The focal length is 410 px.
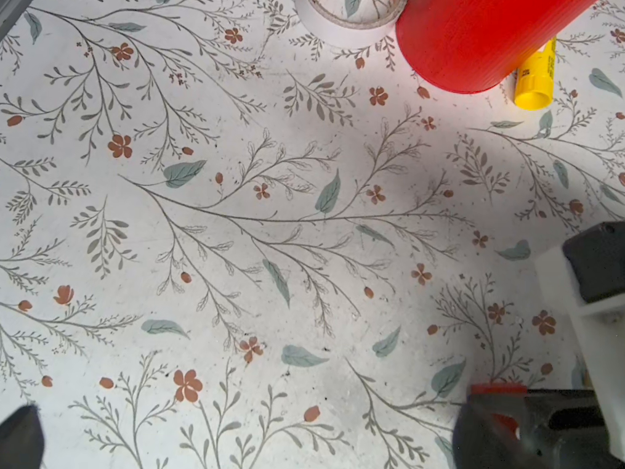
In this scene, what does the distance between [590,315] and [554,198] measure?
0.164 meters

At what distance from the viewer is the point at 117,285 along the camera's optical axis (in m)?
0.269

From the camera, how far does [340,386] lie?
0.293 metres

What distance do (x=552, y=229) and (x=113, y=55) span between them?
366 millimetres

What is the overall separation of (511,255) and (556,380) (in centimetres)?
8.3

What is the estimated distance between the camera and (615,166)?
0.382m

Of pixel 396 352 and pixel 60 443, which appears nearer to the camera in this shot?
pixel 60 443

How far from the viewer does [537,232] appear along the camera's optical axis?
0.352 m

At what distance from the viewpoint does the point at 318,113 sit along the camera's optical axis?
33.0 centimetres

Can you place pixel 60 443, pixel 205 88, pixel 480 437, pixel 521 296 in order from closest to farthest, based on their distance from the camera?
pixel 480 437, pixel 60 443, pixel 205 88, pixel 521 296

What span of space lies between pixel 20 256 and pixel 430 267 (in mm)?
289

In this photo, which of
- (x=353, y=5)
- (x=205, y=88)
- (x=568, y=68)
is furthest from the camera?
(x=568, y=68)

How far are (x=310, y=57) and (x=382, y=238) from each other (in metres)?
0.150

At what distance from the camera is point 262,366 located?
283 millimetres

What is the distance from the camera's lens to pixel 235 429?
0.272 meters

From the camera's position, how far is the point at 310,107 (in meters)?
0.330

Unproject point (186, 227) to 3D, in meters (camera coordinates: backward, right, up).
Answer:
(-0.288, -0.091, 0.005)

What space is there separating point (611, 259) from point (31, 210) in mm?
338

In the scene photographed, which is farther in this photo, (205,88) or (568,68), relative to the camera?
(568,68)

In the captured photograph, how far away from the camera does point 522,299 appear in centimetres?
33.7

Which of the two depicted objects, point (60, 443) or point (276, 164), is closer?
point (60, 443)

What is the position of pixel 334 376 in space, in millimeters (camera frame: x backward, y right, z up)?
(-294, 12, -87)

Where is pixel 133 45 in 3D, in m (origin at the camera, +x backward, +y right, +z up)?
(-0.304, -0.144, 0.142)
